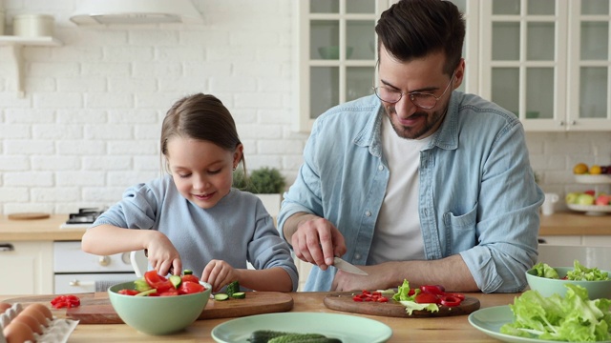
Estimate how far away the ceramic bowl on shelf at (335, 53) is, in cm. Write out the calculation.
Opposite edges: (318, 52), (353, 52)
Actual size ~ 17.1 cm
Size in the image = 353 - 318 = 35 px
Focal length ~ 790 px
Depth = focal length * actual size / size in the image = 790 * 17.1 / 35 = 386.0 cm
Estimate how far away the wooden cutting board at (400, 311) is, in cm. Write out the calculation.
Opposite edges: (323, 304), (480, 308)
Actual size ~ 32.3 cm
Size in the image = sqrt((480 - 323)**2 + (308 - 304)**2) = 157 px
Depth = focal length * actual size / size in the image = 790 * 32.3 / 157 = 162.5 cm
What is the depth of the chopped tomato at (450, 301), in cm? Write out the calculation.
Opposite edges: (440, 301), (462, 301)
Actual size ~ 4.6 cm
Size in the image = 462 - 440 = 22 px
Depth = focal length * actual size / size in the image = 790 * 4.6 / 22 = 165.2 cm
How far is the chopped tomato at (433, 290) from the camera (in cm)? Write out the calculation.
Opposite edges: (420, 288), (444, 290)
Actual size ~ 5.1 cm
Size in the image = sqrt((444 - 420)**2 + (290 - 288)**2) = 24 px
Depth = focal length * actual size / size in the image = 790 * 5.1 / 24 = 167.9 cm
